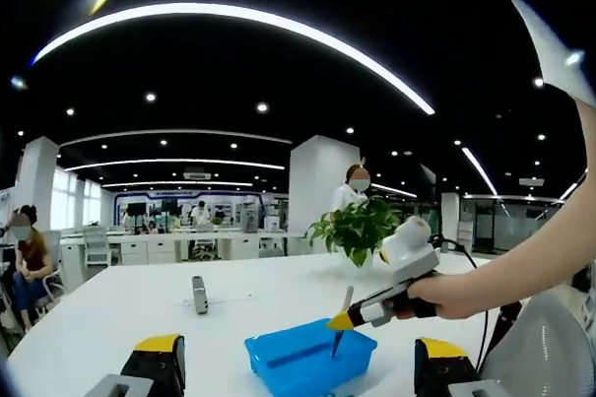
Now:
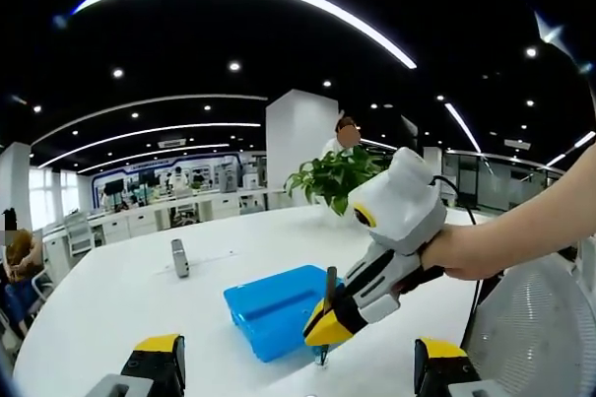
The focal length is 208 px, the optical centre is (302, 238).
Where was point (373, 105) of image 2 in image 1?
[394, 153]
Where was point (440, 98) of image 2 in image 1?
[457, 142]
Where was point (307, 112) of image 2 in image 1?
[330, 158]
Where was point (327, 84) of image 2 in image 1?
[350, 131]
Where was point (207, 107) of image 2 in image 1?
[233, 145]
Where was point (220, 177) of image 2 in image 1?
[241, 216]
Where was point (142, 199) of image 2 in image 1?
[162, 226]
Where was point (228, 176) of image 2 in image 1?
[249, 216]
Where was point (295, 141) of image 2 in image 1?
[317, 187]
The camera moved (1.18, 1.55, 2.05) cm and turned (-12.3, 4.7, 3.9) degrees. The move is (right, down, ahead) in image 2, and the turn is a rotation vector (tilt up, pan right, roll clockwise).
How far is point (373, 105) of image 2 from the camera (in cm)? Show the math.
Same point in image 1: (394, 153)
Lens distortion: too large to triangulate
Estimated depth ~ 337.5 cm
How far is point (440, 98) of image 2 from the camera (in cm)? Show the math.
Same point in image 1: (457, 142)
Lens distortion: too large to triangulate
Estimated depth ~ 235.8 cm
